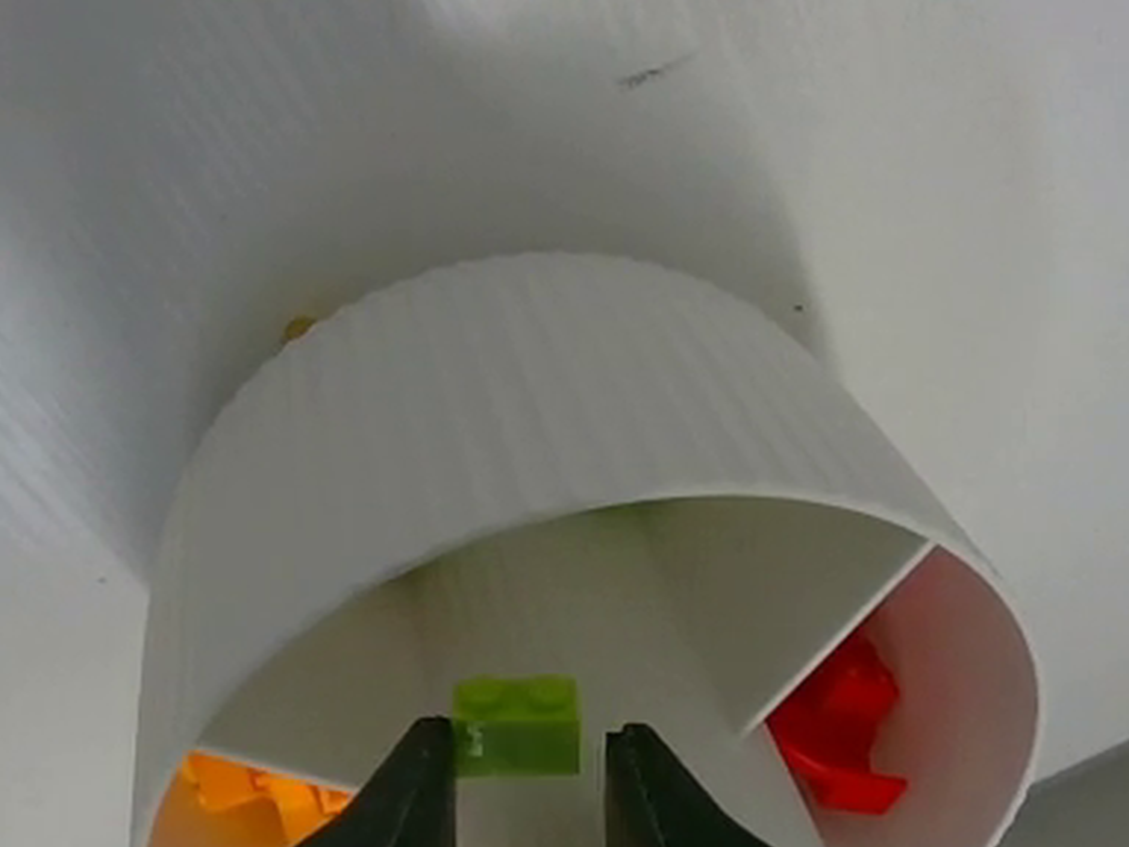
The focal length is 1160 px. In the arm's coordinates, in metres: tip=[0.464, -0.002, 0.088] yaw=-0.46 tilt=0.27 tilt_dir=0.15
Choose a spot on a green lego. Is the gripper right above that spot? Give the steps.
Green lego: pixel (518, 724)
Going straight down, the gripper lands at: (527, 734)
Error right in the image ≈ -0.001 m
Error up in the image ≈ 0.002 m
Image right, in the arm's axes = (cos(yaw), sin(yaw)) = (cos(-0.46), sin(-0.46)) = (0.896, -0.444)
Image up, in the arm's axes = (-sin(yaw), cos(yaw)) = (0.444, 0.896)
Move = error right * image right + error up * image up = -0.001 * (0.896, -0.444) + 0.002 * (0.444, 0.896) = (0.000, 0.002) m
New position = tip + move = (0.464, -0.002) + (0.000, 0.002) = (0.464, 0.000) m
Distance to move = sqrt(0.000^2 + 0.002^2) = 0.002 m
Lined up (within 0.02 m)? 0.002 < 0.02, so yes
